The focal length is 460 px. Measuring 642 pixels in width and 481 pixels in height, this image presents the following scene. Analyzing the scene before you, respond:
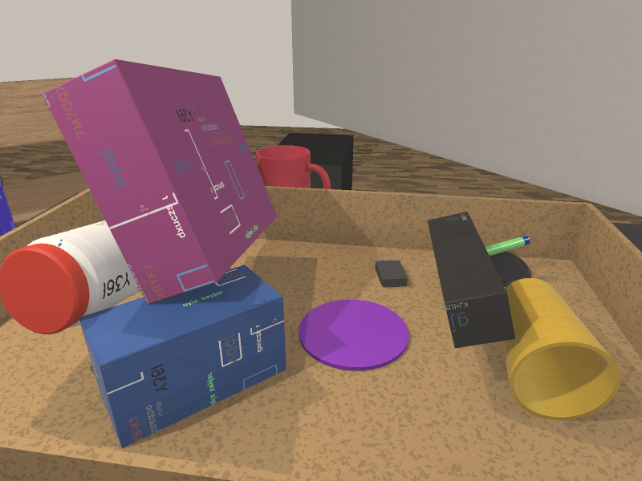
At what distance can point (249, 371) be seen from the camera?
355 millimetres

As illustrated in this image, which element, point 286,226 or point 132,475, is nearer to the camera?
point 132,475

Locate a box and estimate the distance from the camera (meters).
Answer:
(164, 171), 0.305 meters

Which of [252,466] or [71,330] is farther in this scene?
[71,330]

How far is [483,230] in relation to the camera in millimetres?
552

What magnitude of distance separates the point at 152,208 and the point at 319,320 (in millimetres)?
194

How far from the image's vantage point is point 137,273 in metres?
0.330

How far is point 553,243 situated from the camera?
0.545m

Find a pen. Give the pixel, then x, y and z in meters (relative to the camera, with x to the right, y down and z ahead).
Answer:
(508, 245), at (0.200, 0.006, 0.487)

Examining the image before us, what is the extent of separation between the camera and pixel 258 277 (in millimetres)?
372

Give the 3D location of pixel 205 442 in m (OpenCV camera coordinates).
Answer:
(-0.079, 0.139, 0.316)

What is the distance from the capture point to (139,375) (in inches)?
11.71

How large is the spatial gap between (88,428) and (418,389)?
24.5 cm

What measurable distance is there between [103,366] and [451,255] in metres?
0.278

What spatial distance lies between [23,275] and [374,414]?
0.266 m

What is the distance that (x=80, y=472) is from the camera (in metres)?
0.226

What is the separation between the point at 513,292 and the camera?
1.272 ft

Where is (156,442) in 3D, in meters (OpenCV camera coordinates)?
(-0.114, 0.140, 0.315)

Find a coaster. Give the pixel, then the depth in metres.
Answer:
(353, 335), 0.415 metres

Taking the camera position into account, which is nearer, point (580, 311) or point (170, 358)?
point (170, 358)
